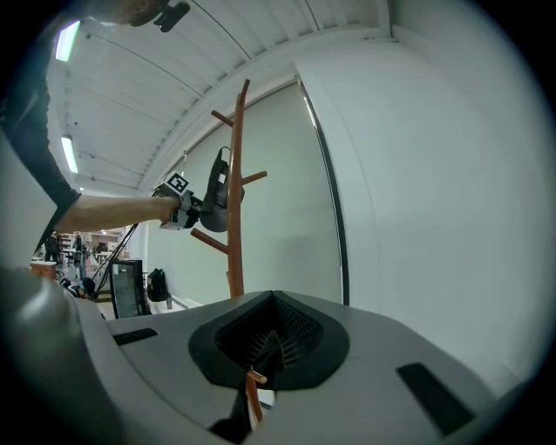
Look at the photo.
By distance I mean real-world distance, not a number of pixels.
point-to-point distance the spot at (x=189, y=222)–the spot at (x=226, y=287): 74.1 cm
the spot at (x=201, y=180) z distance from camera: 126.3 cm
the spot at (x=226, y=287) depth (from camera): 92.1 cm
nearer of the spot at (x=370, y=180) and the spot at (x=308, y=109): the spot at (x=370, y=180)
the spot at (x=185, y=211) camera distance: 36.0 cm
depth diff the spot at (x=189, y=222) - the spot at (x=233, y=273): 12.1 cm
